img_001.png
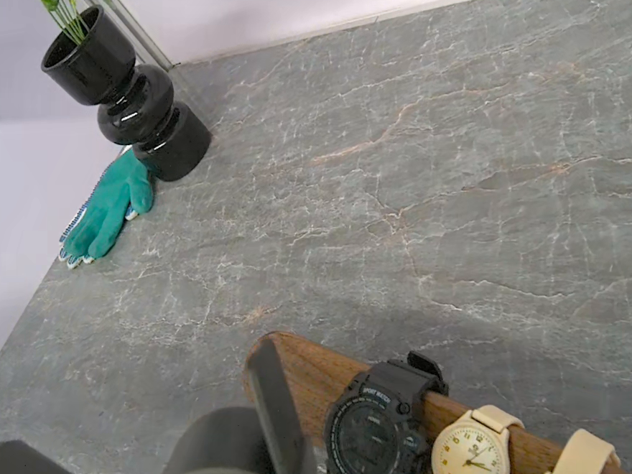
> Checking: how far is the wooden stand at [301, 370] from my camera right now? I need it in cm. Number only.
27.4
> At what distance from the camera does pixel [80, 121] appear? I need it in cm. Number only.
76.2
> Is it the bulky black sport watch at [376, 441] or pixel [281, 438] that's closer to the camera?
pixel [281, 438]
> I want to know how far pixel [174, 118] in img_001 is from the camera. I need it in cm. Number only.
60.0
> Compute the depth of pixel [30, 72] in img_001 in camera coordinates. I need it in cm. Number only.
70.5
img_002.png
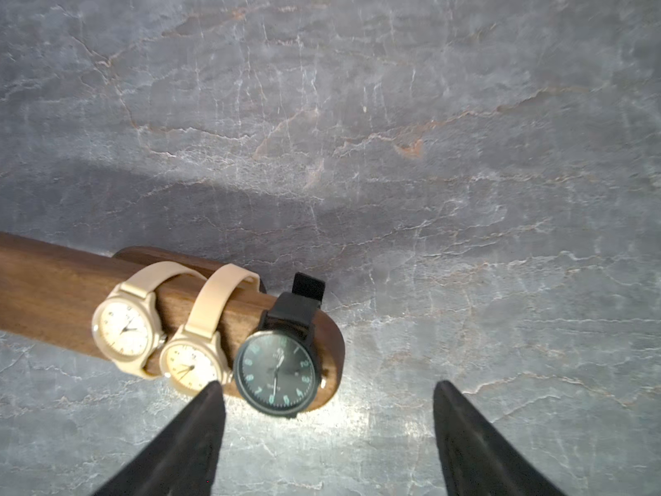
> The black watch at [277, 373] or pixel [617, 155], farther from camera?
pixel [617, 155]
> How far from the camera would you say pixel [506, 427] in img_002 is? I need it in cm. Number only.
20.2
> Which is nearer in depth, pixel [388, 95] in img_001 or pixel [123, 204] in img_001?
pixel [388, 95] in img_001
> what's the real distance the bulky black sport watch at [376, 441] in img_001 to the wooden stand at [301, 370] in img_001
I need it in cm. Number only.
6.8
